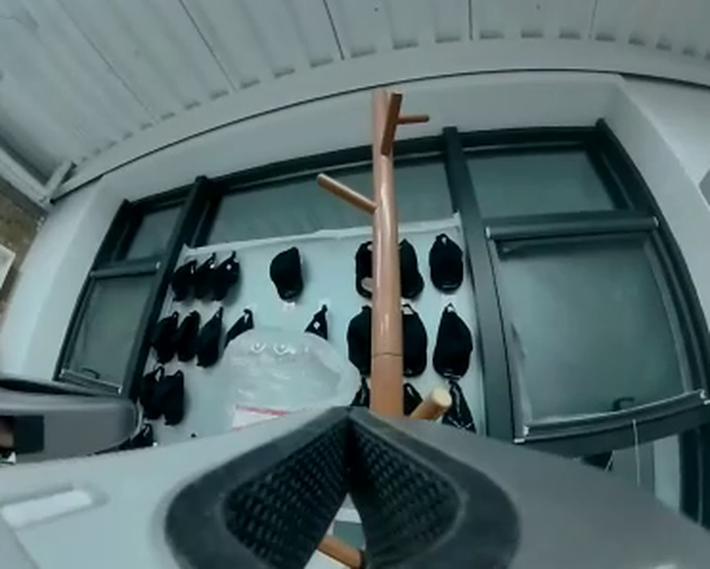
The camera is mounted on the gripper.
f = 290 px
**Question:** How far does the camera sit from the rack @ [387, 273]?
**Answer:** 32.1 cm

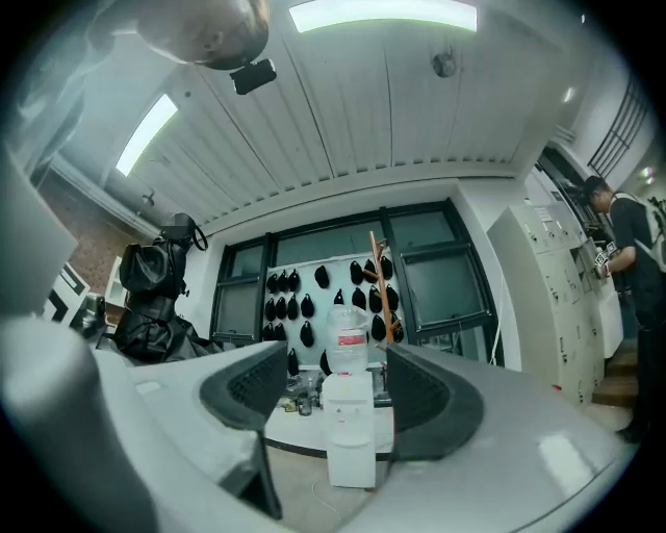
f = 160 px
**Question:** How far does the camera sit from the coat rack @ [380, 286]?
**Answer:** 80.4 cm

